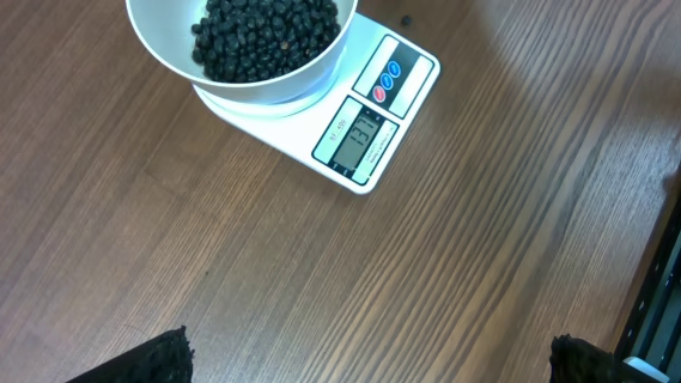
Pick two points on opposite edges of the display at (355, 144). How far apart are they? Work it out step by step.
Physical span ~ 5.0 cm
Edges: (343, 165), (370, 119)
Apparent span = sqrt((370 - 343)**2 + (165 - 119)**2) = 53 px
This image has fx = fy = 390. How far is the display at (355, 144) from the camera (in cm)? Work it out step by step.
Distance from the camera = focal length * physical span / apparent span = 390 * 5.0 / 53 = 36.8 cm
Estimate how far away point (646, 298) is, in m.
0.341
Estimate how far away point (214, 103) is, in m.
0.334
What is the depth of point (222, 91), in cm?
27.2
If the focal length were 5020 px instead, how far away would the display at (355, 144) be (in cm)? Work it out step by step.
Distance from the camera = focal length * physical span / apparent span = 5020 * 5.0 / 53 = 473.6 cm
